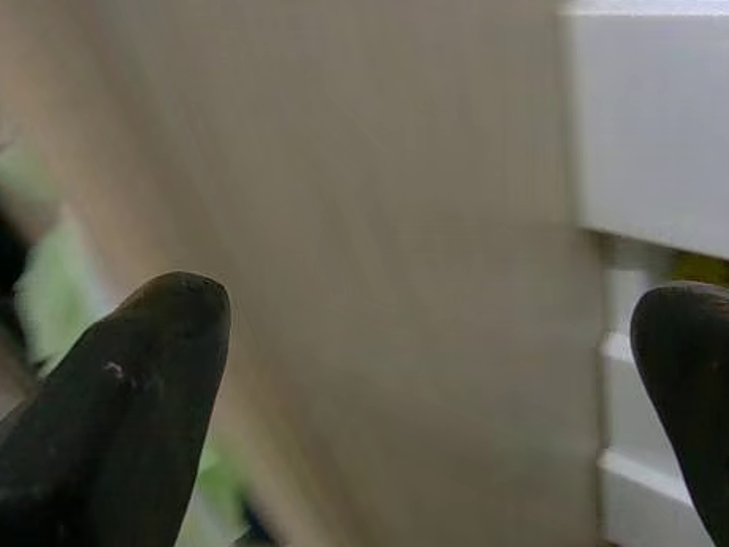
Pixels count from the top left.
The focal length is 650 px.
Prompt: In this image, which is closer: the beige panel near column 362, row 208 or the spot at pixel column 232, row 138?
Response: The spot at pixel column 232, row 138

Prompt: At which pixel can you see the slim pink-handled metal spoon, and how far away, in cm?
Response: Slim pink-handled metal spoon not visible

